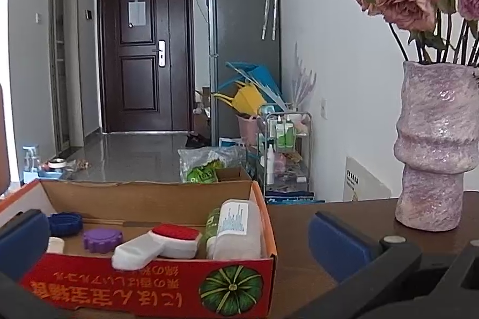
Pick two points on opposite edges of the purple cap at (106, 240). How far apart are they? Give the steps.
Physical span: about 5.1 cm
Edge pixels: (82, 240), (122, 240)
Span in pixels = 122 - 82 = 40 px
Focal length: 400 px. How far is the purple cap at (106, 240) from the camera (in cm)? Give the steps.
Depth = focal length * physical span / span in pixels = 400 * 5.1 / 40 = 51.0 cm
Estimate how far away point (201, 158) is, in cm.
287.2
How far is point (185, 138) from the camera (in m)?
4.561
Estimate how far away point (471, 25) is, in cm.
40.0
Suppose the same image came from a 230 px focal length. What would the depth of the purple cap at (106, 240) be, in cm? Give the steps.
Depth = focal length * physical span / span in pixels = 230 * 5.1 / 40 = 29.3 cm
